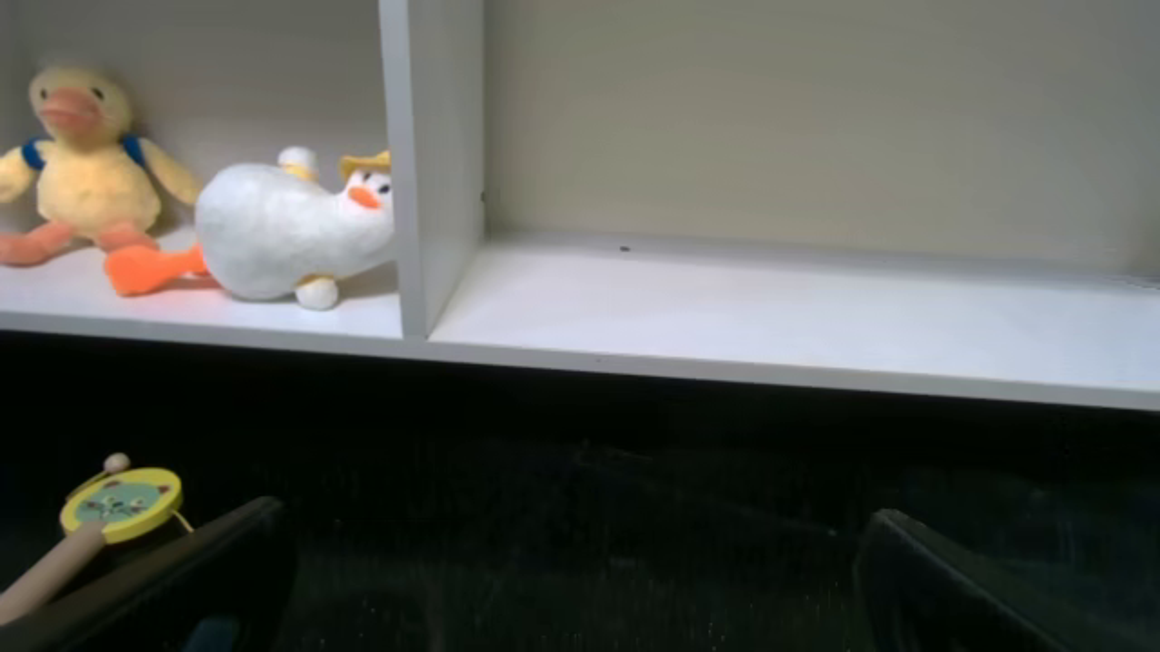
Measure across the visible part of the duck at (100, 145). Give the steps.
Real size ≈ 11.5 cm
Opposite edges: (100, 75), (100, 247)
Size in the image = 247 - 75 = 172 px
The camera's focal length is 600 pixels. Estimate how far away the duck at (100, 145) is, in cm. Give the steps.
Depth = focal length · real size / size in the image = 600 · 11.5 / 172 = 40.1 cm
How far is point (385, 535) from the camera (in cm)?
31.5
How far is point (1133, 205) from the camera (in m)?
0.455
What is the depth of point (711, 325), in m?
0.349
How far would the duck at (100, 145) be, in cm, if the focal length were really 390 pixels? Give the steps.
Depth = focal length · real size / size in the image = 390 · 11.5 / 172 = 26.1 cm
